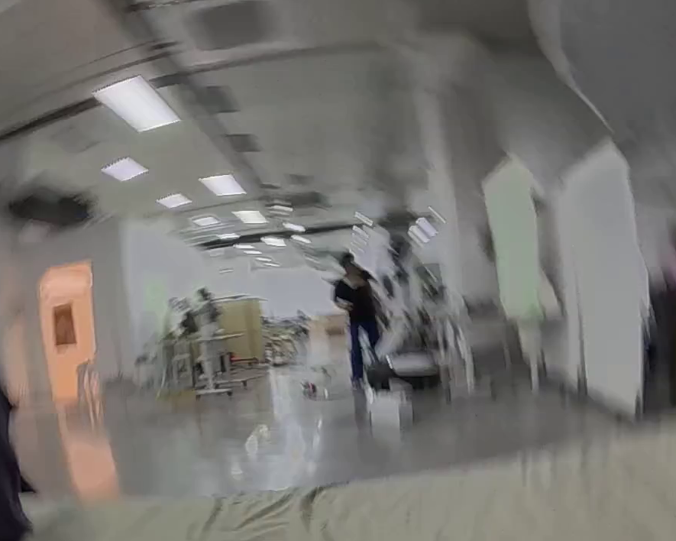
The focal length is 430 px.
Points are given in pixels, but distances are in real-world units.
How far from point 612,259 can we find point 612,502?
8.533 ft

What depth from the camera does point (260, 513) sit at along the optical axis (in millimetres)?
741

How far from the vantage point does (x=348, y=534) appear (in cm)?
60.4

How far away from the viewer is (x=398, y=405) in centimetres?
284.9

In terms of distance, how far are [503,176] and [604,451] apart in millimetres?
3723

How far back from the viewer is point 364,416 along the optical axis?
2939 mm

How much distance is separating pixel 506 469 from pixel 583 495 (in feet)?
0.588

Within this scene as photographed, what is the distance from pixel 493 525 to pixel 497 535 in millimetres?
28

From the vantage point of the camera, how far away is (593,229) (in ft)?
9.240

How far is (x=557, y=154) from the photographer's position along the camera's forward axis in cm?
313.9

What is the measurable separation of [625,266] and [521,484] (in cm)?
242.4

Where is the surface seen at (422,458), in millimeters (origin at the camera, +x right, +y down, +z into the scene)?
(432, 889, 1958)

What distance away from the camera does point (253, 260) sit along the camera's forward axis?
244.02 inches

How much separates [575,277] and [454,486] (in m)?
3.087

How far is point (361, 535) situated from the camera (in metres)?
0.592

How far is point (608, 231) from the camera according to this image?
2.617 metres

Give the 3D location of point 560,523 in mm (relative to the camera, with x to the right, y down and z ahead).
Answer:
(325, 325, 487)

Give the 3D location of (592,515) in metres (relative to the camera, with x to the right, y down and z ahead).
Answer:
(0.371, 0.310, 0.479)
